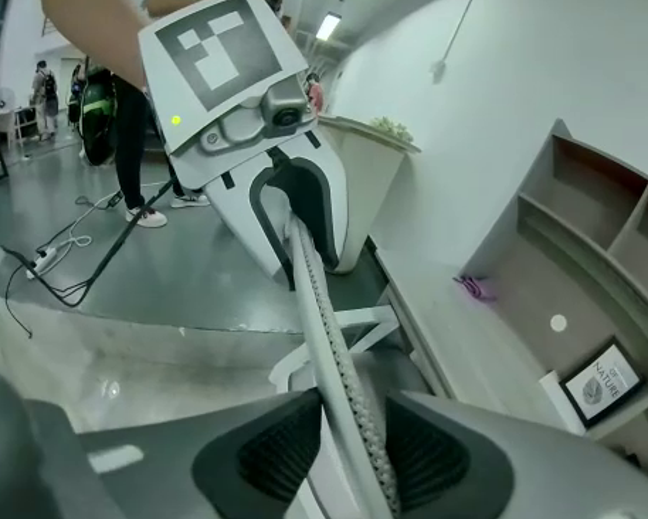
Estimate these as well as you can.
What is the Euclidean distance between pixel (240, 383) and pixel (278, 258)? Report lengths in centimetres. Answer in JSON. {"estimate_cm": 92.9}
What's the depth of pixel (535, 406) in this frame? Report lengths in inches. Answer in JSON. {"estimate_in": 10.4}
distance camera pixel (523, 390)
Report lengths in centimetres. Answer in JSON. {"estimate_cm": 29.9}
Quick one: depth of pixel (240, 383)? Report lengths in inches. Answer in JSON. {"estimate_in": 32.7}
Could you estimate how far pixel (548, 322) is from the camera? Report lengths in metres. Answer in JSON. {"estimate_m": 0.408}
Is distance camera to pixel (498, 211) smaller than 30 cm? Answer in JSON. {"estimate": false}
